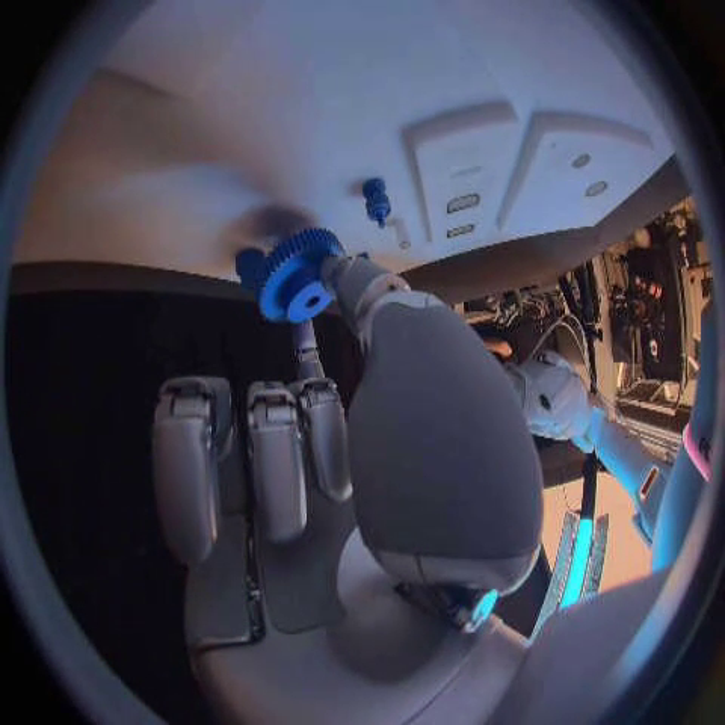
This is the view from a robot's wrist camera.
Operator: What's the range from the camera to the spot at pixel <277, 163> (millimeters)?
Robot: Approx. 70mm.
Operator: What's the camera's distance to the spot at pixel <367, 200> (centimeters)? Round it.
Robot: Approx. 10cm.
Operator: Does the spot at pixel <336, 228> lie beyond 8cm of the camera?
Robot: Yes.
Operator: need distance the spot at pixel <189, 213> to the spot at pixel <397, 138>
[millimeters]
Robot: Approx. 106mm.
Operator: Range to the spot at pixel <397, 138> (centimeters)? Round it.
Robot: Approx. 7cm.
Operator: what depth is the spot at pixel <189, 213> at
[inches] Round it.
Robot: Approx. 3in.
